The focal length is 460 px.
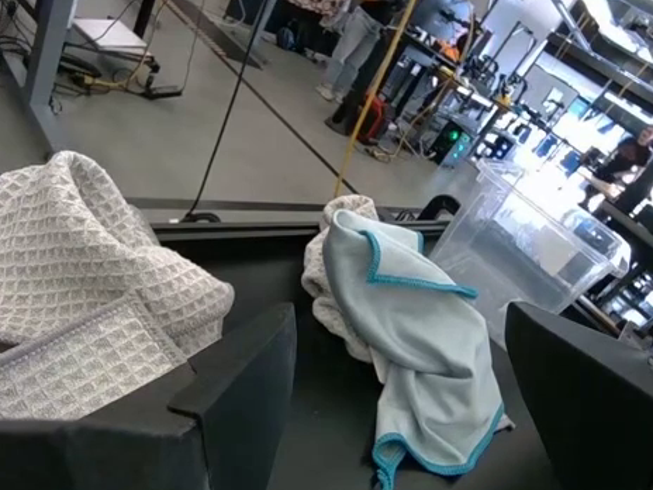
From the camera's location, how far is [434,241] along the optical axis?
0.662m

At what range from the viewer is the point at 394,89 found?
4602mm

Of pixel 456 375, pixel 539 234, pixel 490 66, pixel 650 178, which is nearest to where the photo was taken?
pixel 456 375

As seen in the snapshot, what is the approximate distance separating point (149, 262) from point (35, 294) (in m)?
0.056

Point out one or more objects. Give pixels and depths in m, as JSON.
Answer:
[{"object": "white waffle towel", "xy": [31, 275], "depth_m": 0.232}]

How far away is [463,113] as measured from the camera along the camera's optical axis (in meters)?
4.680

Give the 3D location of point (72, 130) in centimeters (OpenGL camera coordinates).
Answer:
(-113.1, 51.2, -212.2)

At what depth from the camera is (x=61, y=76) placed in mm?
2359

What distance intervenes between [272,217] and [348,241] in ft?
7.050

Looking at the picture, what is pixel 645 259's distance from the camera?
1.014 m

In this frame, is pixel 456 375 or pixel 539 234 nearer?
pixel 456 375

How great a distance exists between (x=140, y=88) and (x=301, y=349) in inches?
111.95

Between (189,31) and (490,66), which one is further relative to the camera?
(490,66)

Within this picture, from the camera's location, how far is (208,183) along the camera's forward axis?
2383mm

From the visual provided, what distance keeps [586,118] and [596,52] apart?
71.8 centimetres

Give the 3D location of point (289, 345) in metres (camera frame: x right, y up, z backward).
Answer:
(-0.008, -0.021, -0.097)

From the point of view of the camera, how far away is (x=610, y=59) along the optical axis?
4257mm

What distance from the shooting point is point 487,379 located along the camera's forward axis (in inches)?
14.37
